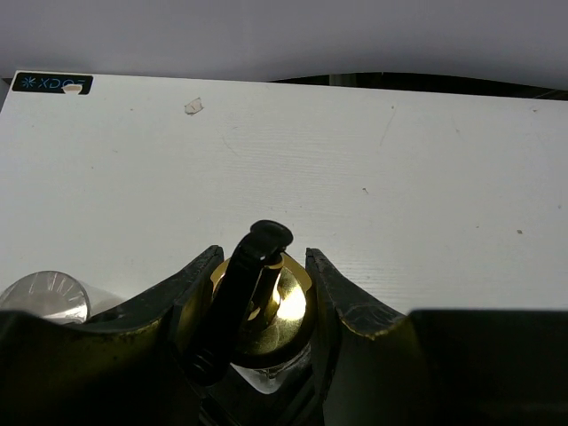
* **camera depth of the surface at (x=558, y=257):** 43.6 cm.
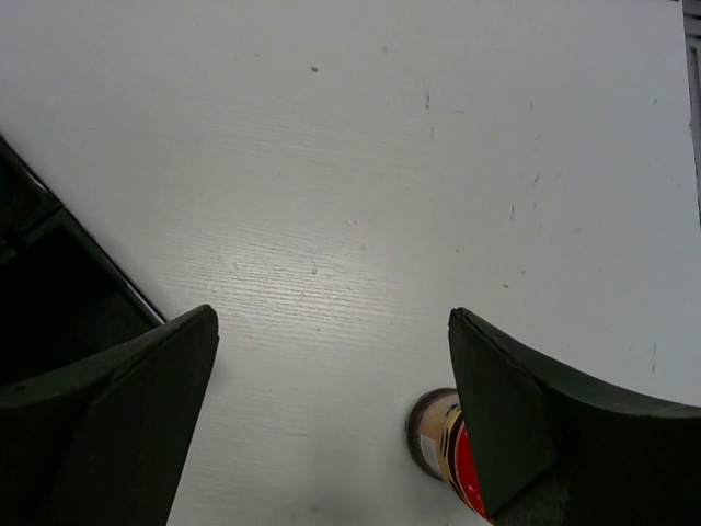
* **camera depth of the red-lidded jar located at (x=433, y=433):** 26.0 cm.
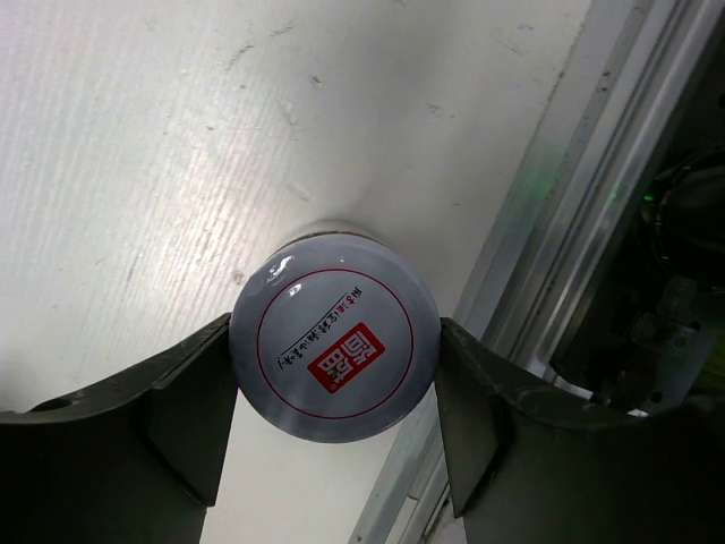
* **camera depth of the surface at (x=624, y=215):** 21.1 cm.
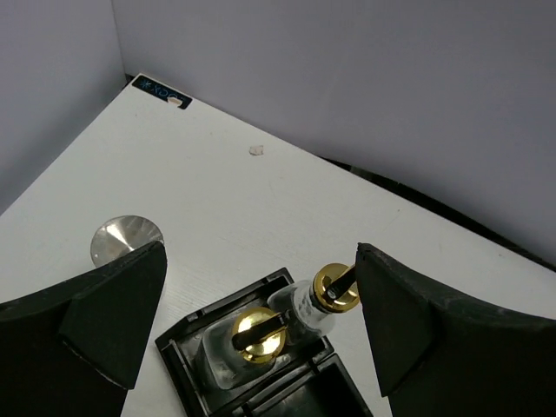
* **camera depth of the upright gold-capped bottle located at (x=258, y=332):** 19.3 cm.
